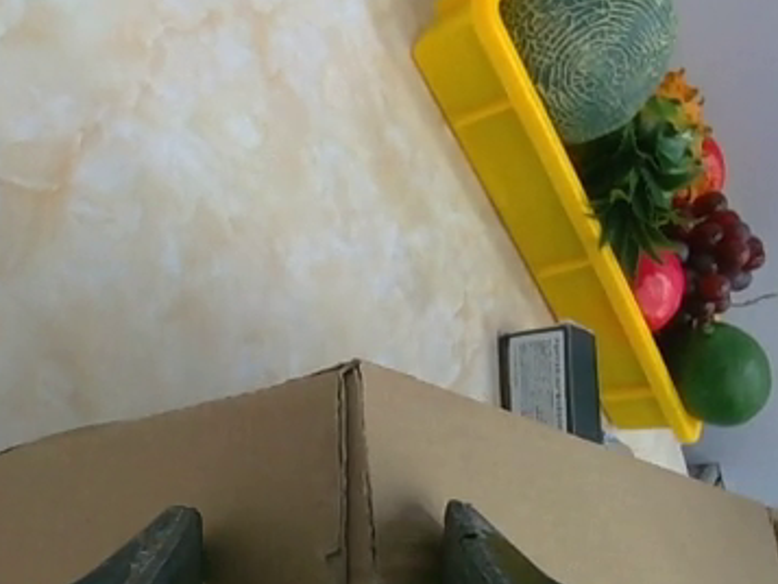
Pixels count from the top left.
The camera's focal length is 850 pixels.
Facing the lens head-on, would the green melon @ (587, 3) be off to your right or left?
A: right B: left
B
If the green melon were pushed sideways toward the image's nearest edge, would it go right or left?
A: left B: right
B
